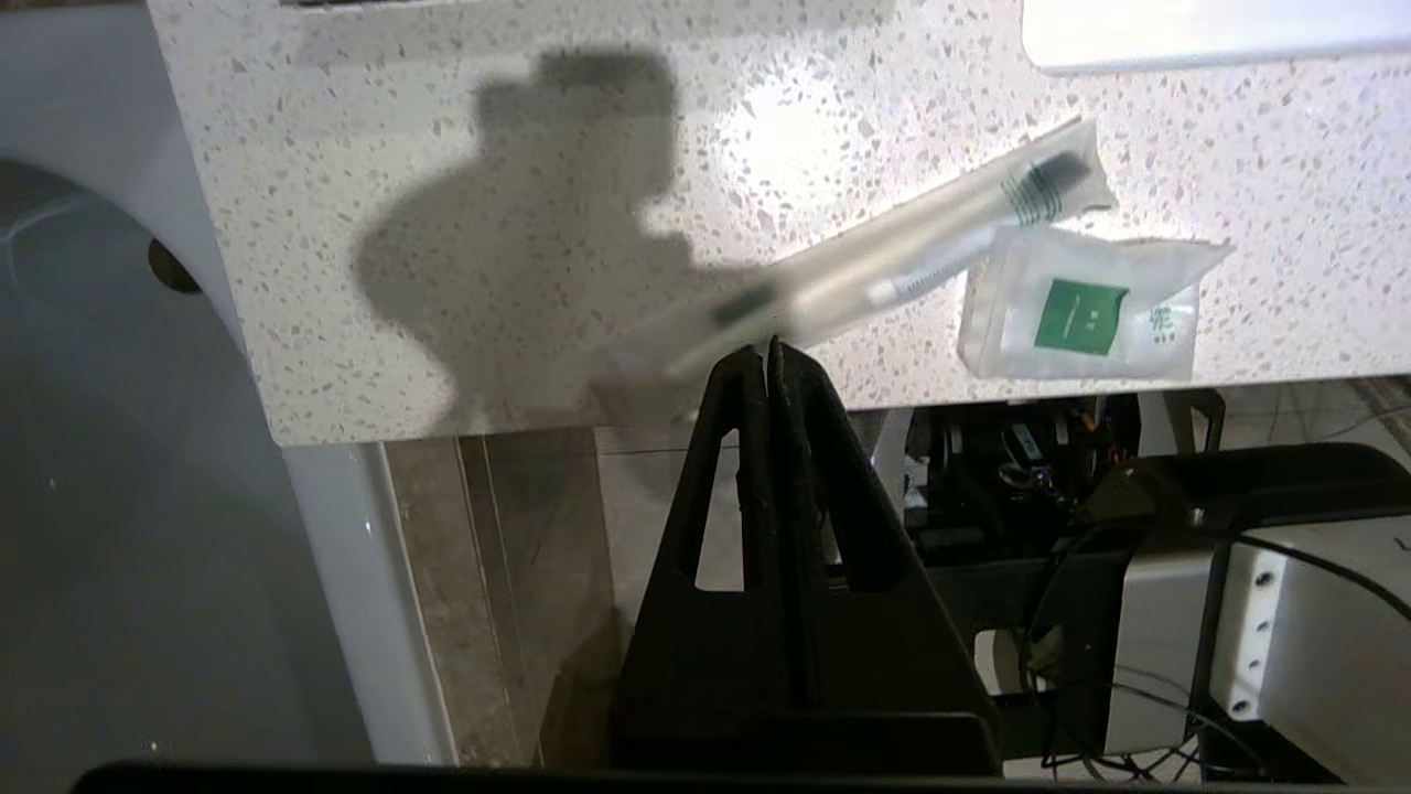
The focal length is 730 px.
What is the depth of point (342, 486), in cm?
55.8
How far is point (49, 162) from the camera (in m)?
0.480
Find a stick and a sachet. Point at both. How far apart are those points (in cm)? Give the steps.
Stick: pixel (914, 247), depth ≈ 28.3 cm
Sachet: pixel (1085, 314), depth ≈ 27.3 cm
Difference in the image plane ≈ 6.8 cm
Depth difference = 28.3 - 27.3 = 1.0 cm
Total distance = √(difference in the image plane² + depth difference²) = √(6.8² + 1.0²) = 6.9 cm
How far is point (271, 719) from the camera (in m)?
1.031
